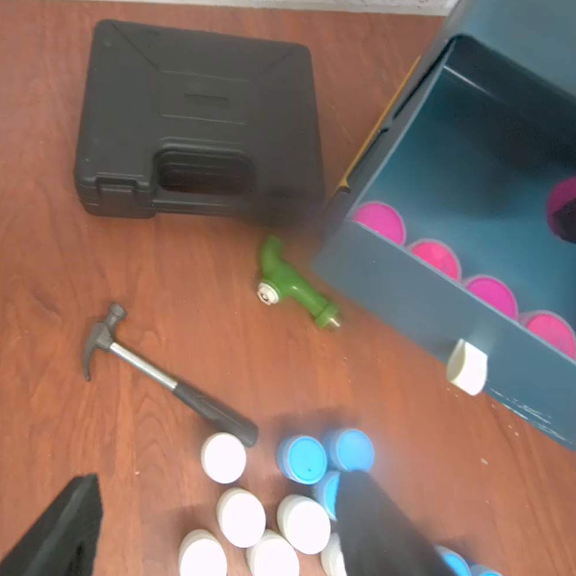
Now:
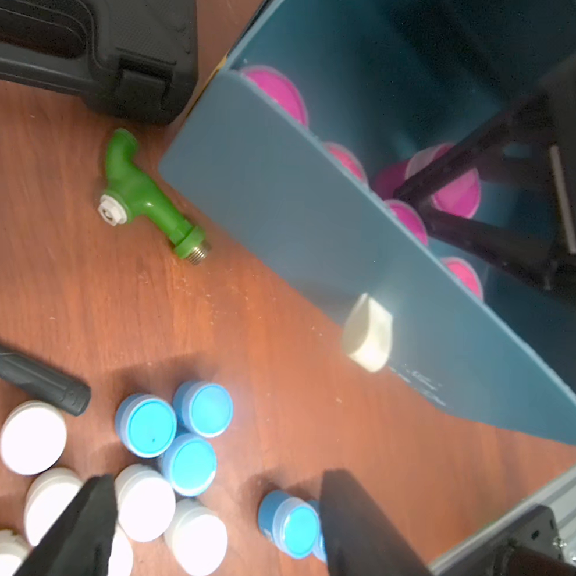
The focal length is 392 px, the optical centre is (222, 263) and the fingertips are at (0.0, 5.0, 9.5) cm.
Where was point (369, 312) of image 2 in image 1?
[465, 351]
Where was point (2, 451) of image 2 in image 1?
[203, 466]
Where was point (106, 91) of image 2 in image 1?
[260, 212]
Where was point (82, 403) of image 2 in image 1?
[253, 438]
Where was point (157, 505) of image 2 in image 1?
[315, 526]
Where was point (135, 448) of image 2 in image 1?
[295, 476]
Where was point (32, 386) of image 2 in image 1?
[219, 421]
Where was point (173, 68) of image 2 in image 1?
[307, 190]
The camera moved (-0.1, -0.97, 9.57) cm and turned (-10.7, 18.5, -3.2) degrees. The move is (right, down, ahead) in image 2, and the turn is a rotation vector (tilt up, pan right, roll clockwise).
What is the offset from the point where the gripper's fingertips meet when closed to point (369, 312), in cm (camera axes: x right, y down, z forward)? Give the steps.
In image 1: (465, 351)
Lens distortion: small
Without the rotation = (465, 351) rotated by (10.7, -18.5, 3.2) degrees = (309, 278)
Shift in x = 309 - 369 = -60 px
Pixels from centre = 309 - 222 = 87 px
Depth = (focal length * move right - pixels from centre * move ahead) / shift = (392 * (-0.1) - 87 * 9.57) / (-60) = (-39.2 - 832.59) / (-60) = -871.79 / (-60) = 14.5 cm
Right of the camera = (x - centre x) * depth / focal length = (369 - 222) * 14.5 / 392 = 5.4 cm
Down from the camera = (y - centre y) * depth / focal length = (312 - 263) * 14.5 / 392 = 1.8 cm
Offset = (right, down, depth) - fingertips = (5.4, 1.8, 14.5) - (0.0, 5.0, 9.5) = (5.4, -3.2, 5.0) cm
Between the fingers? no
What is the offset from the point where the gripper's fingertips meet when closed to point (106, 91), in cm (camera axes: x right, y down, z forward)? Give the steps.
In image 1: (260, 212)
Lens distortion: small, but non-square pixels can throw off triangulation
Estimated depth ~ 25.9 cm
Right of the camera ~ -7.7 cm
Down from the camera ~ -10.7 cm
Offset = (right, down, depth) - fingertips = (-7.7, -10.7, 25.9) - (0.0, 5.0, 9.5) = (-7.7, -15.7, 16.4) cm
Between the fingers? no
